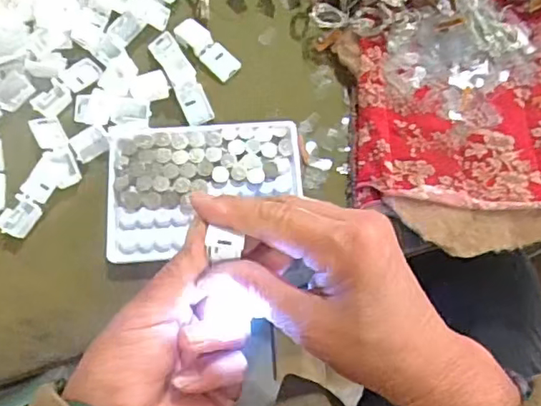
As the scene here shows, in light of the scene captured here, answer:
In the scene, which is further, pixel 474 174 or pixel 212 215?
pixel 474 174

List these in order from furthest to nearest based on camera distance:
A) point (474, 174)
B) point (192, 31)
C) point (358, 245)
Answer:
point (192, 31)
point (474, 174)
point (358, 245)

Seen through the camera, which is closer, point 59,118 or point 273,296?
point 273,296

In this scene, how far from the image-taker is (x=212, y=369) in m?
0.27

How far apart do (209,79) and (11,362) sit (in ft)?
0.77

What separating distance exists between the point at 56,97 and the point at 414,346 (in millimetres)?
302

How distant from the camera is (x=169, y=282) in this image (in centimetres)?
27.2

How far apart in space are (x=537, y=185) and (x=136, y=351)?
27.7 centimetres

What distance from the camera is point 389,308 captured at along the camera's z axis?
26.3 centimetres

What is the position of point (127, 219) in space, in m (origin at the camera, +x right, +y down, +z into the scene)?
(-0.096, 0.011, 0.374)

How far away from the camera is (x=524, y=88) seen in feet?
1.32

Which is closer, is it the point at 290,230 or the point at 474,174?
the point at 290,230

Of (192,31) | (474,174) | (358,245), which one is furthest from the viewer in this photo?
(192,31)

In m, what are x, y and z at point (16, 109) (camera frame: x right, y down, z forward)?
(-0.185, -0.068, 0.407)

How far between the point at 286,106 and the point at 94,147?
142 mm

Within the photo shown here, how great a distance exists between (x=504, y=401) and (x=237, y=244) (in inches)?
5.67

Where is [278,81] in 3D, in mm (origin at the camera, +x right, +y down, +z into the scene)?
(6, -91, 421)

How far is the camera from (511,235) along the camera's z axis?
0.37 meters

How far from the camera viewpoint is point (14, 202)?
0.38 m

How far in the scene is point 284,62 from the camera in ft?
1.40

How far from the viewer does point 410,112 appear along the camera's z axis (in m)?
0.39

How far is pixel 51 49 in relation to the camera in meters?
0.40

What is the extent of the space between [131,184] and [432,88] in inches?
8.67
